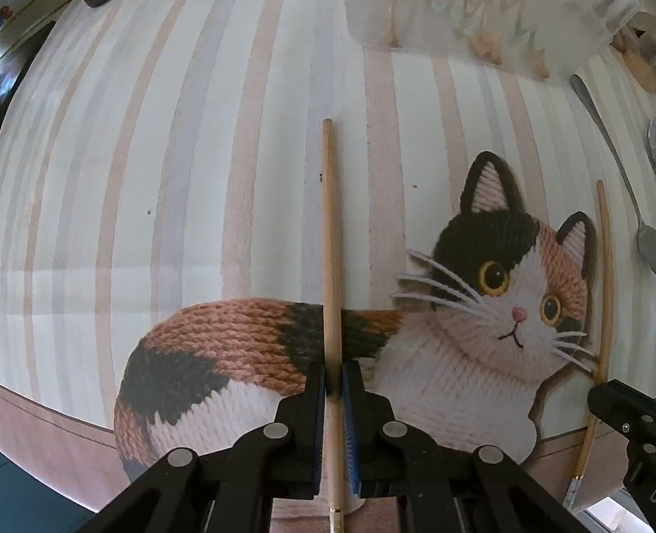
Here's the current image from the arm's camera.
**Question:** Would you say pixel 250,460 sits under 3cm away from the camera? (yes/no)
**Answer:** No.

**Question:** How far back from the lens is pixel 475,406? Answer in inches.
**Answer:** Roughly 4.4in.

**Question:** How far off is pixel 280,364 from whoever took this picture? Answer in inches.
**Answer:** Roughly 4.5in.

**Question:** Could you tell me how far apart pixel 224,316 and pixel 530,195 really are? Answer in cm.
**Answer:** Roughly 14.7cm.

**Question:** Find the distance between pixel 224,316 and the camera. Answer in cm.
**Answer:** Roughly 11.7cm.

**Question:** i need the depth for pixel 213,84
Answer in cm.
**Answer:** Roughly 12.7cm.

